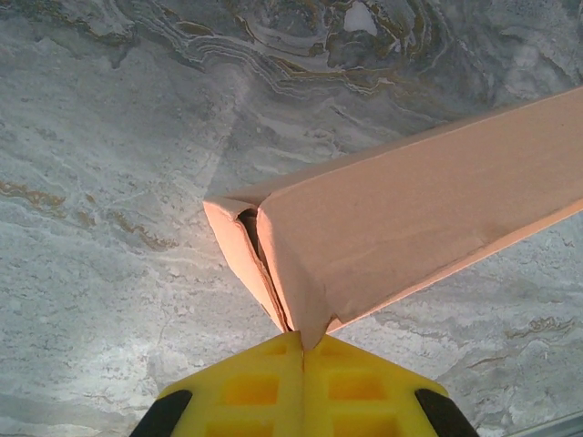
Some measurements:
| 3D distance between the paper box near (410,209) and point (412,47) | 16 centimeters. |
| point (87,30) depth (from camera) | 16 centimeters. |
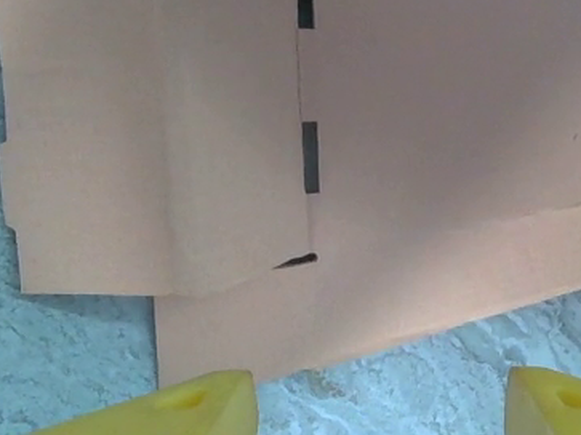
| 3D distance between point (375,82) and point (264,333) | 8 centimeters. |
| the paper box near (458,71) depth (from camera) | 19 centimeters. |
